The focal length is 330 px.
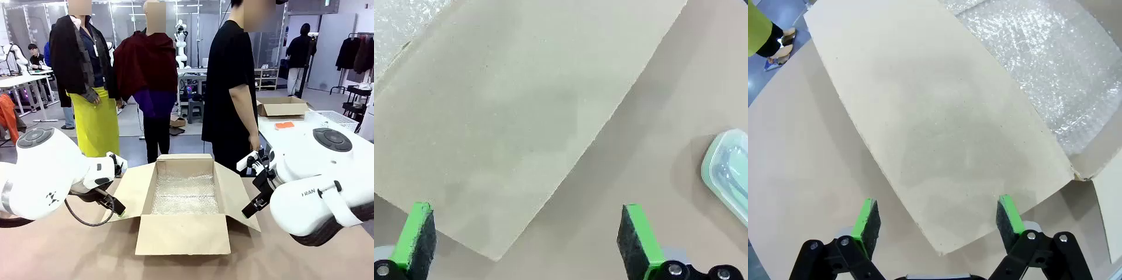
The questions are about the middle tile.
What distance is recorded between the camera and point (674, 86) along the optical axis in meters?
0.281

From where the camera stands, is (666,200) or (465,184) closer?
(465,184)

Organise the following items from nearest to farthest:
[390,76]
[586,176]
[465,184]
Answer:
[390,76] → [465,184] → [586,176]

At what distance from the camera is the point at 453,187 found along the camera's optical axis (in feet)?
0.553

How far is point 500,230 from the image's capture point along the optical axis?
0.641 ft

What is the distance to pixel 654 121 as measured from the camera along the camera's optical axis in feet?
0.901

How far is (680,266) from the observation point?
3.77 inches

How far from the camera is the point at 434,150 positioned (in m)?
0.156

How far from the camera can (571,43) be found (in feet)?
0.607

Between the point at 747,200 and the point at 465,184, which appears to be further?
the point at 747,200

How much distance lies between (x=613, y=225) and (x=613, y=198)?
0.022 m

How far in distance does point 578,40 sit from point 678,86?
0.134m

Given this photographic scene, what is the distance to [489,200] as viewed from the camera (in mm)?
185

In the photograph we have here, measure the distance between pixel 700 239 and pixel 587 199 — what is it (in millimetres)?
124

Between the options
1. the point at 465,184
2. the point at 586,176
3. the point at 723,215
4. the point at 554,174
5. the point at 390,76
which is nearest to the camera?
the point at 390,76

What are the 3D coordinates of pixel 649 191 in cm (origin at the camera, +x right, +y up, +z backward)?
(7.4, -4.3, -27.2)

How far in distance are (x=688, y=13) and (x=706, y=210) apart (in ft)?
0.613

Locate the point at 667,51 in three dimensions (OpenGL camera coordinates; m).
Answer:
(0.096, 0.077, -0.281)

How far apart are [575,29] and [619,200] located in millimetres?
144

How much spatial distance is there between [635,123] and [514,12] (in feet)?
0.489

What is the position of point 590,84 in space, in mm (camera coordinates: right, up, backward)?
(19, 34, -202)

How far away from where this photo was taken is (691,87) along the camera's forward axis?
286mm
